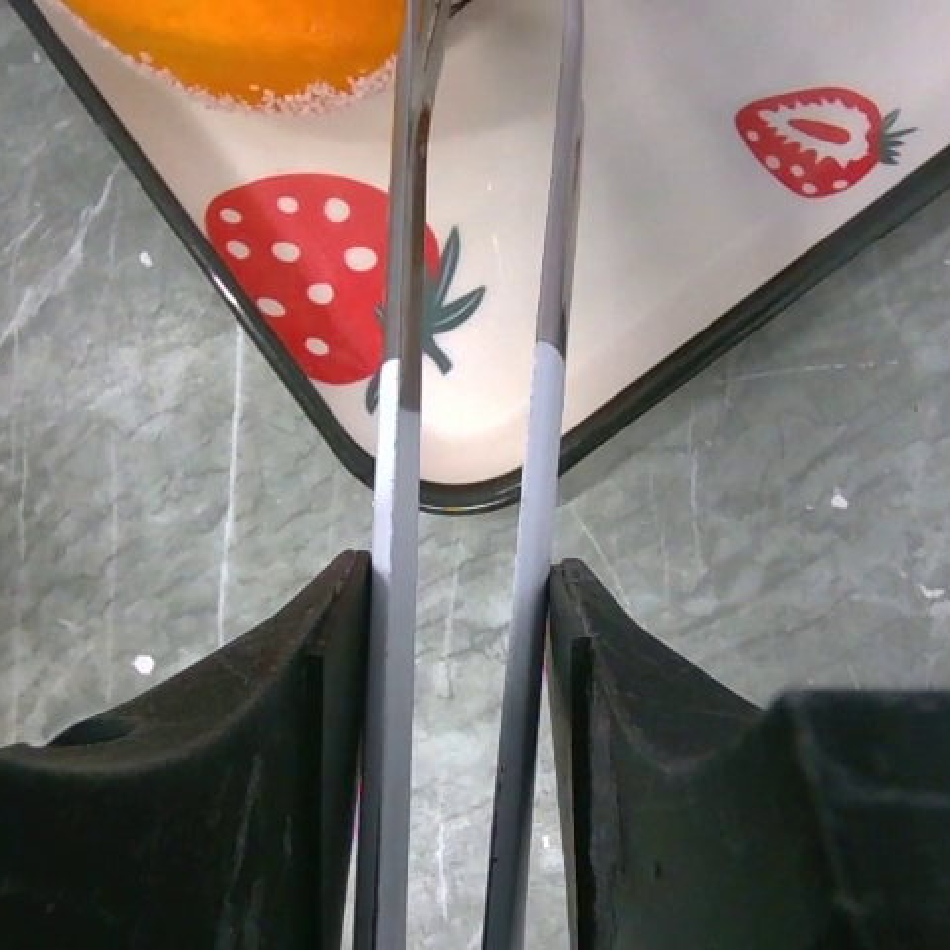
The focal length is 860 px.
### Suppose the tray near column 794, row 117 gets bumped rightward in the photo. Does that move it toward the centre?
a: no
b: yes
a

### Someone directly in front of the camera, looking back at it, wants to face the orange loaf near column 264, row 54. Should they turn right or left?
a: right
b: left
a

### If the camera had to face away from the orange loaf near column 264, row 54, which way would it rotate, left or right?
a: right
b: left
a

